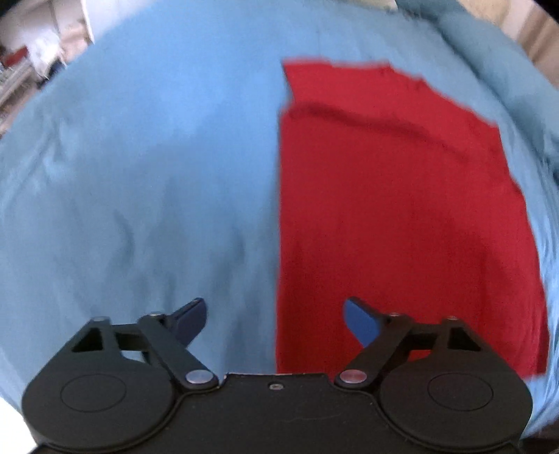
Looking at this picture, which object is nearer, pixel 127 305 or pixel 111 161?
pixel 127 305

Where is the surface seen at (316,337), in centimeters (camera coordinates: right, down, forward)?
(3.1, 7.4, 20.2)

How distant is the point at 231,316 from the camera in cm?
20.8

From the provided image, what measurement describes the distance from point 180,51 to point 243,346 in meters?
0.516

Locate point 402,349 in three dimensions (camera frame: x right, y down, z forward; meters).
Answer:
(0.043, 0.036, 0.078)

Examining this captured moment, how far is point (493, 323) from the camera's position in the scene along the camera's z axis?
0.736 feet

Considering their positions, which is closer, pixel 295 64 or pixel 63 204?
pixel 63 204

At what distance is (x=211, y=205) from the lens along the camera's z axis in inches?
9.70

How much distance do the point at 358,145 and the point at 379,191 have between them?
67mm

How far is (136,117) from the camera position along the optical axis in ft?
0.951

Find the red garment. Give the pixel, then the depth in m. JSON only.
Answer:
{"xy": [402, 210], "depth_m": 0.257}

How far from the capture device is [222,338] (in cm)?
20.0

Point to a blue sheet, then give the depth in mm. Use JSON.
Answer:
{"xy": [140, 182], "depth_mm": 249}

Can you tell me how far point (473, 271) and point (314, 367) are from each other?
0.721ft

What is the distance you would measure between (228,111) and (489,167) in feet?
1.435

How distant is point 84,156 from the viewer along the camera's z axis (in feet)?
0.837

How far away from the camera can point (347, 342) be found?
203 millimetres

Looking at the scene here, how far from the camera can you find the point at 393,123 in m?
0.321

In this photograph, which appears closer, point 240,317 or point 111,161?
point 240,317
